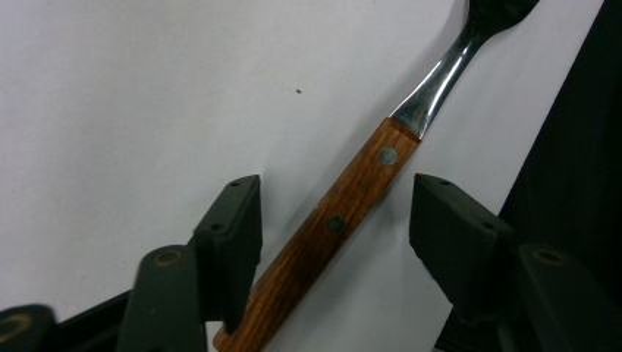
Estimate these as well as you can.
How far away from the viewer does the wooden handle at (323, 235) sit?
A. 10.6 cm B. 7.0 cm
A

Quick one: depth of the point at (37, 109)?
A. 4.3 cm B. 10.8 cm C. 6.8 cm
B

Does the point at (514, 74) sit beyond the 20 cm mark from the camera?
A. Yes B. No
B

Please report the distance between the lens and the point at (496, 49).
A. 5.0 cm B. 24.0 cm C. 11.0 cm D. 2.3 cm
C

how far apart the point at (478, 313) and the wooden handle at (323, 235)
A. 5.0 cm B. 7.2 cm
A

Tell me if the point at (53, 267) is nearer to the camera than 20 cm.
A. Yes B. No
A

